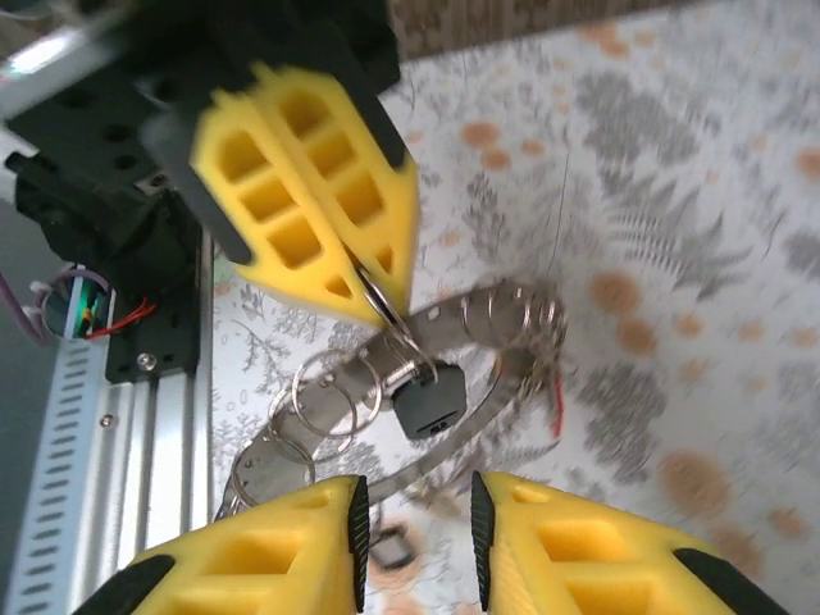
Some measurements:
Q1. Determine the left-right offset of the key at (429, 400) from the fingertips.
A1. 0.3 cm right

Q2. Compute the distance along the gripper's forward axis from the finger tips to the key at (429, 400).
Options: 6.4 cm | 4.2 cm
A2. 4.2 cm

